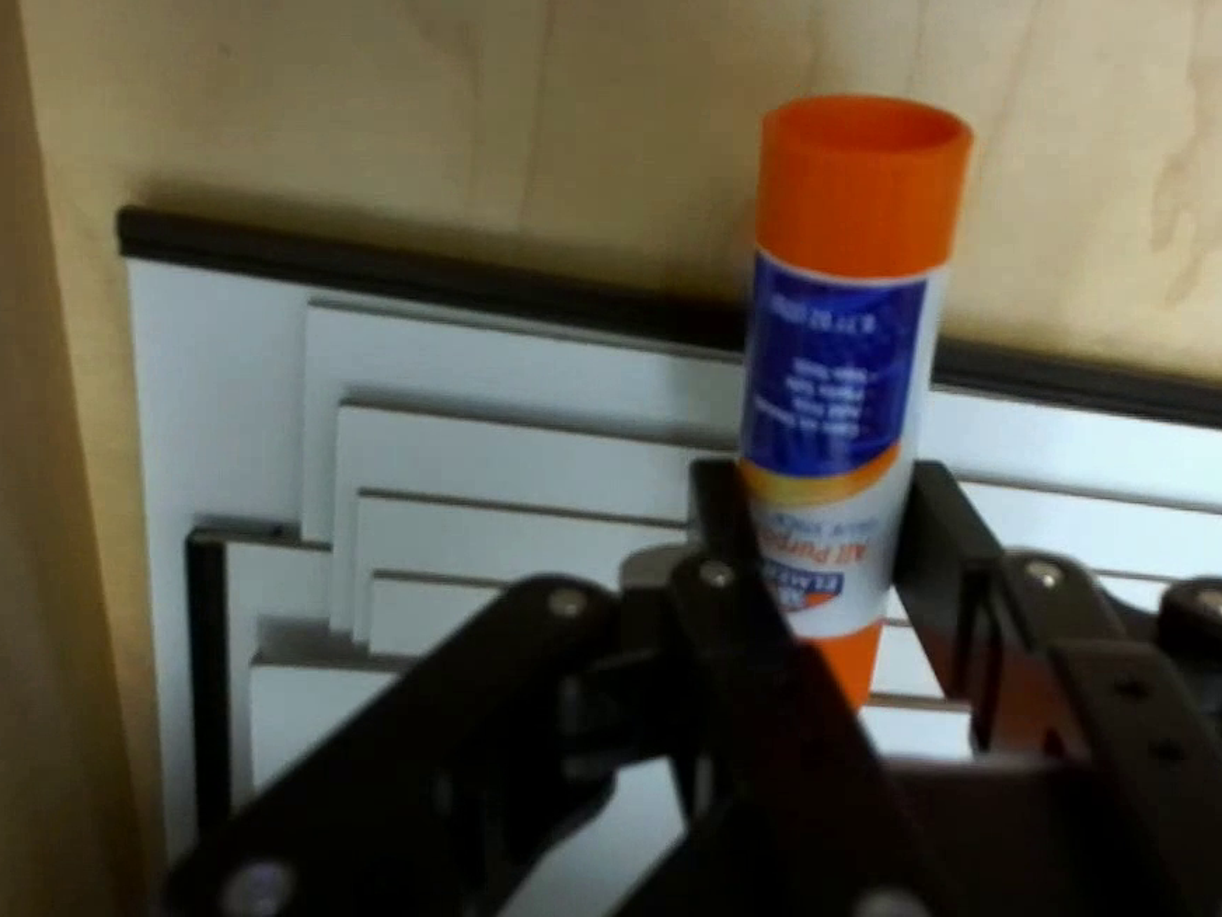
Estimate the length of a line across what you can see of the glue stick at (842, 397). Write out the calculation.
Physical span ≈ 2.6 cm
Edges: (746, 380), (921, 411)
Span in pixels = √((921 − 746)² + (411 − 380)²) = 178 px
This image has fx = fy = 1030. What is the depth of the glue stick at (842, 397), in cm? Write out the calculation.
Distance = focal length × physical span ÷ span in pixels = 1030 × 2.6 ÷ 178 = 15.0 cm
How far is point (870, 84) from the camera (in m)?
0.176
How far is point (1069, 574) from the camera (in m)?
0.127
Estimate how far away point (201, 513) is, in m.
0.201
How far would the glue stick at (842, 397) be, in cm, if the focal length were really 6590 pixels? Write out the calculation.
Distance = focal length × physical span ÷ span in pixels = 6590 × 2.6 ÷ 178 = 96.3 cm
